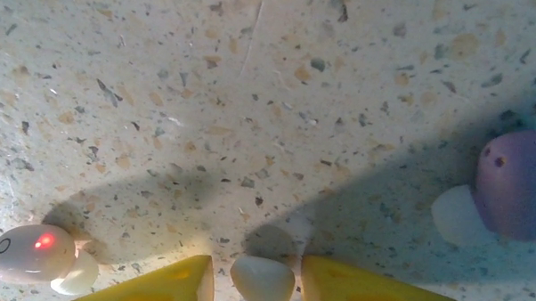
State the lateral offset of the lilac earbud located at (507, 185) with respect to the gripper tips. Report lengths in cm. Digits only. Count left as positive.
-4.4
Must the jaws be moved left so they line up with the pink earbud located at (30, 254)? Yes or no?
yes
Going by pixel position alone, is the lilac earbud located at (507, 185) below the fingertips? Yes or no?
no
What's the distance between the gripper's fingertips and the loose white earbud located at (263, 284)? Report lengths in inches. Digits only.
0.3
